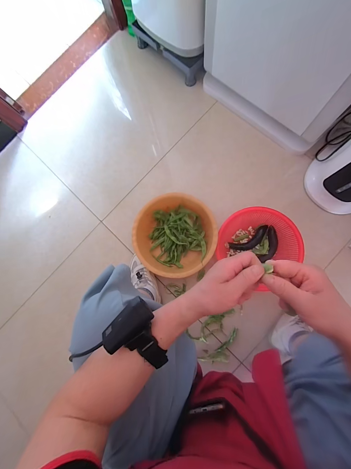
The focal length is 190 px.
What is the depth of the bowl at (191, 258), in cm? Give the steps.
Opposite edges: (131, 236), (217, 236)
Actual span ≈ 33.6 cm
Span in the image = 217 - 131 = 86 px
Distance from the camera = focal length * actual span / span in the image = 190 * 33.6 / 86 = 74.2 cm
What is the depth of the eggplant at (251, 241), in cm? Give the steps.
Opposite edges: (229, 248), (268, 227)
Actual span ≈ 16.8 cm
Span in the image = sqrt((268 - 229)^2 + (248 - 227)^2) = 44 px
Distance from the camera = focal length * actual span / span in the image = 190 * 16.8 / 44 = 72.5 cm
